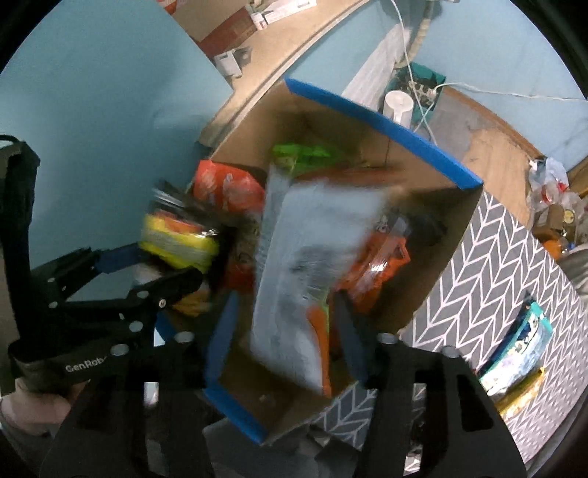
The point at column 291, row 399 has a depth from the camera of 23.0 cm.
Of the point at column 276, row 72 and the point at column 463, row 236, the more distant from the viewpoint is the point at column 276, row 72.
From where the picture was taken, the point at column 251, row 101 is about 32.1 cm away.
